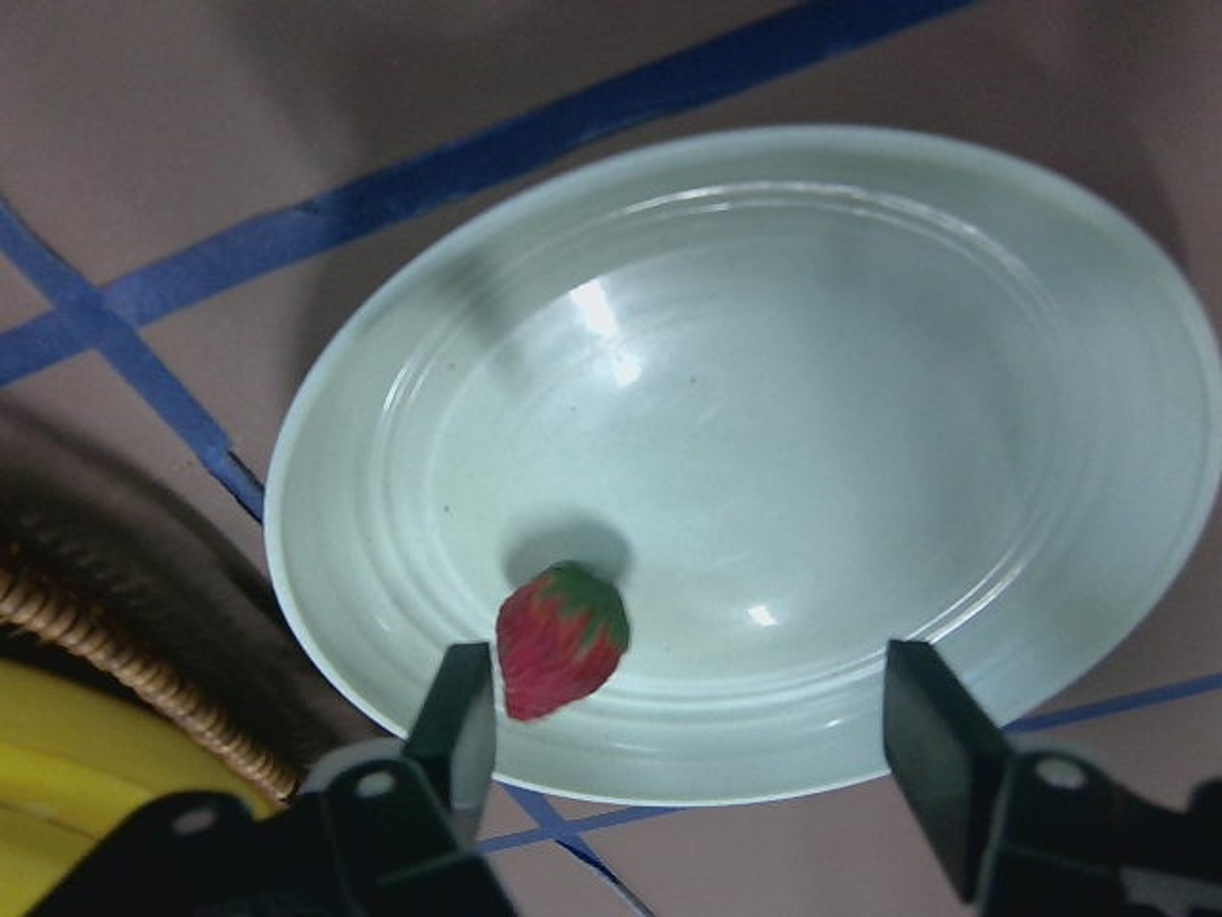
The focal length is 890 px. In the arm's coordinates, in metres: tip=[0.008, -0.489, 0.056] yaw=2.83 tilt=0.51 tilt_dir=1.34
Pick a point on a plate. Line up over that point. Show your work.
Plate: at (846, 390)
Going straight down, the gripper lands at: (669, 476)
Error right in the image: about 0.036 m
Error up in the image: about 0.022 m
Image right, in the arm's axes = (cos(yaw), sin(yaw)) = (cos(2.83), sin(2.83)) = (-0.952, 0.307)
Image up, in the arm's axes = (-sin(yaw), cos(yaw)) = (-0.307, -0.952)
Move = error right * image right + error up * image up = 0.036 * (-0.952, 0.307) + 0.022 * (-0.307, -0.952) = (-0.041, -0.010) m
Target = tip + move = (0.008, -0.489) + (-0.041, -0.010) = (-0.033, -0.499) m
Length of the move = sqrt((-0.041)^2 + (-0.010)^2) = 0.042 m
Lined up to begin with (within 0.02 m)? 0.042 >= 0.02, so no
